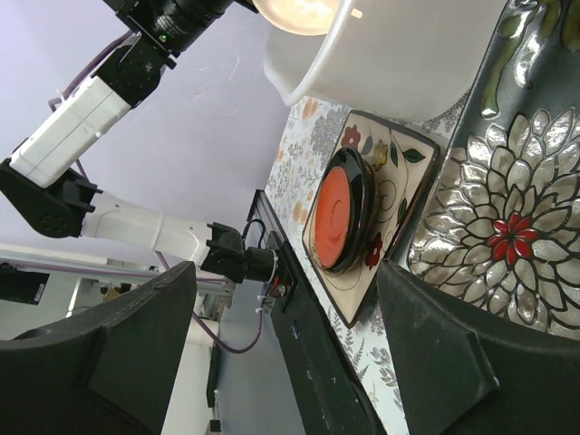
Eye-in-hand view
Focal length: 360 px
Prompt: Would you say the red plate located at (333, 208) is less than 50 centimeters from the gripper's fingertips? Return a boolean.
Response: True

